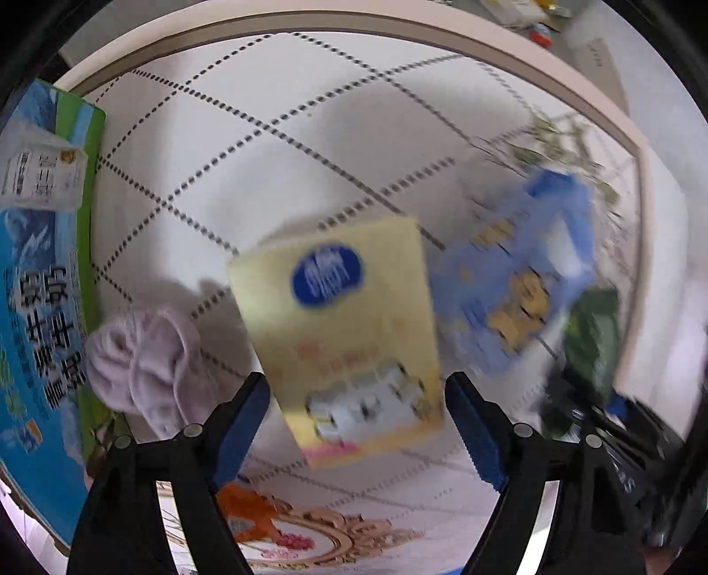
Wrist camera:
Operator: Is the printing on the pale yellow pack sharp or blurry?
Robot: Blurry
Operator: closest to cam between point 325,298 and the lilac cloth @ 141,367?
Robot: Point 325,298.
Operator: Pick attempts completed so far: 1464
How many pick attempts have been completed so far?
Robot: So far, 1464 pick attempts have been completed.
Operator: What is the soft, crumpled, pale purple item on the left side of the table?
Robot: A piece of cloth
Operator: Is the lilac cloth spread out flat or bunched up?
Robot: The lilac cloth is bunched up.
